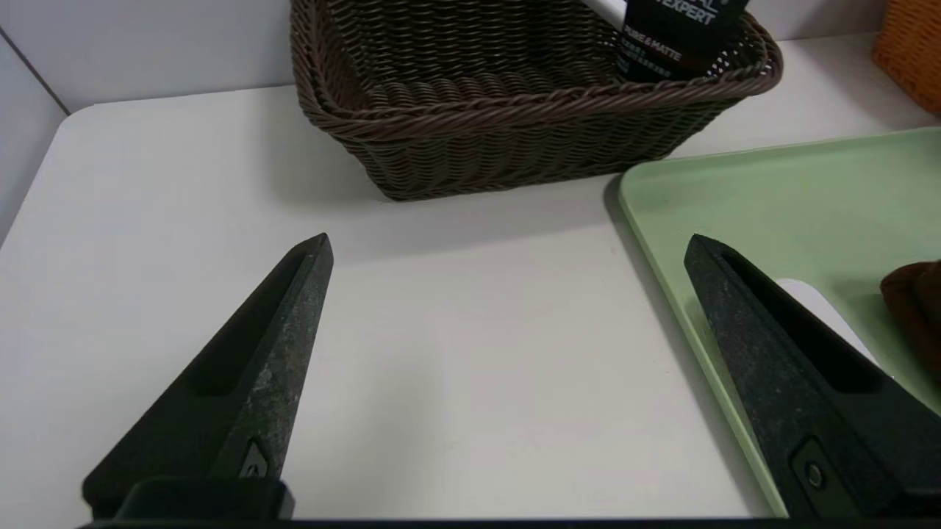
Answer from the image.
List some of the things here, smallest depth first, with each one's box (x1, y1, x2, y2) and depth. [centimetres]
- white plastic object: [776, 278, 881, 369], 27.0 cm
- brown cloth: [881, 261, 941, 381], 27.5 cm
- green tray: [619, 129, 941, 517], 33.8 cm
- dark brown wicker basket: [291, 0, 782, 200], 39.8 cm

